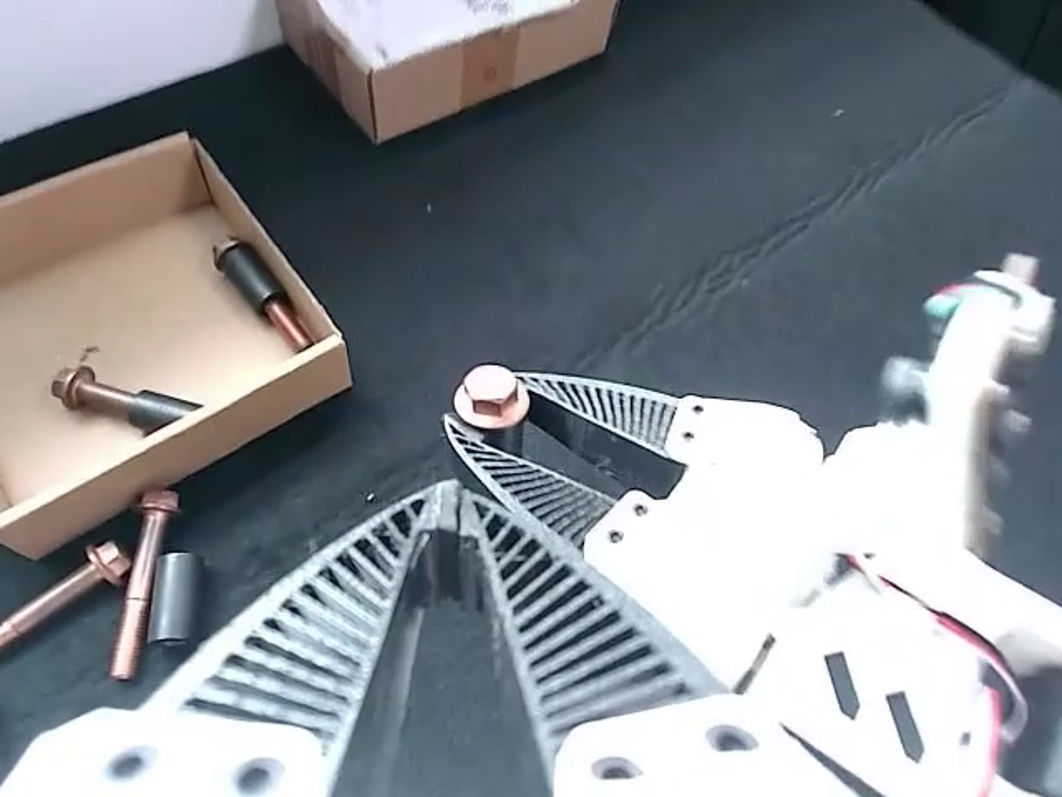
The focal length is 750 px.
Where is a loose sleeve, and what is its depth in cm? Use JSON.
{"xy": [175, 595], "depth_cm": 31.5}
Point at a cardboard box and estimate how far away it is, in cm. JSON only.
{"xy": [317, 374], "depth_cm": 35.4}
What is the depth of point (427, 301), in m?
0.413
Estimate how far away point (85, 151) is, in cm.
44.9
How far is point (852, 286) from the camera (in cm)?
43.7
